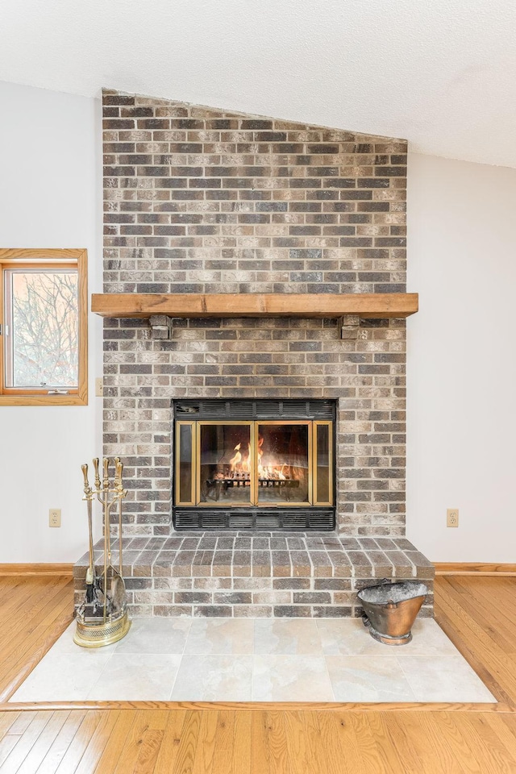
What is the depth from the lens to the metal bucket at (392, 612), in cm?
192.2
